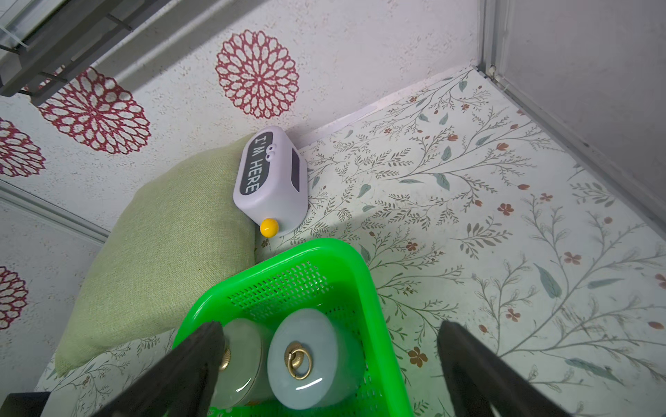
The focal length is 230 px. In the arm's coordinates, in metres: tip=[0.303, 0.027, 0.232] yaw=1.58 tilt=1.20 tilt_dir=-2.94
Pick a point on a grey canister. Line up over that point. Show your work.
Grey canister: at (315, 352)
Going straight down, the gripper lands at: (388, 367)
Gap right in the image ≈ -0.069 m
Gap up in the image ≈ 0.016 m
Image right, in the arm's axes = (cos(yaw), sin(yaw)) = (cos(1.58), sin(1.58)) = (-0.009, 1.000)
Image up, in the arm's axes = (-sin(yaw), cos(yaw)) = (-1.000, -0.009)
Move = gap right × image right + gap up × image up = -0.069 × (-0.009, 1.000) + 0.016 × (-1.000, -0.009) = (-0.015, -0.069) m
Goal = tip + move = (0.303, 0.027) + (-0.015, -0.069) = (0.288, -0.042) m
Distance to move = √((-0.015)² + (-0.069)²) = 0.071 m
Already lined up (within 0.02 m)? 0.071 ≥ 0.02, so no
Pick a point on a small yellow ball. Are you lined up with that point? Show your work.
Small yellow ball: at (269, 228)
Going straight down, the gripper lands at: (388, 367)
Gap right in the image ≈ -0.186 m
Gap up in the image ≈ 0.194 m
Image right, in the arm's axes = (cos(yaw), sin(yaw)) = (cos(1.58), sin(1.58)) = (-0.009, 1.000)
Image up, in the arm's axes = (-sin(yaw), cos(yaw)) = (-1.000, -0.009)
Move = gap right × image right + gap up × image up = -0.186 × (-0.009, 1.000) + 0.194 × (-1.000, -0.009) = (-0.192, -0.188) m
Goal = tip + move = (0.303, 0.027) + (-0.192, -0.188) = (0.111, -0.161) m
Distance to move = √((-0.192)² + (-0.188)²) = 0.269 m
Lined up (within 0.02 m)? 0.269 ≥ 0.02, so no
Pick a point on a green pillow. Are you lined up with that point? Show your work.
Green pillow: at (179, 244)
Going straight down, the gripper lands at: (388, 367)
Gap right in the image ≈ -0.321 m
Gap up in the image ≈ 0.170 m
Image right, in the arm's axes = (cos(yaw), sin(yaw)) = (cos(1.58), sin(1.58)) = (-0.009, 1.000)
Image up, in the arm's axes = (-sin(yaw), cos(yaw)) = (-1.000, -0.009)
Move = gap right × image right + gap up × image up = -0.321 × (-0.009, 1.000) + 0.170 × (-1.000, -0.009) = (-0.167, -0.323) m
Goal = tip + move = (0.303, 0.027) + (-0.167, -0.323) = (0.136, -0.296) m
Distance to move = √((-0.167)² + (-0.323)²) = 0.364 m
Lined up (within 0.02 m)? 0.364 ≥ 0.02, so no
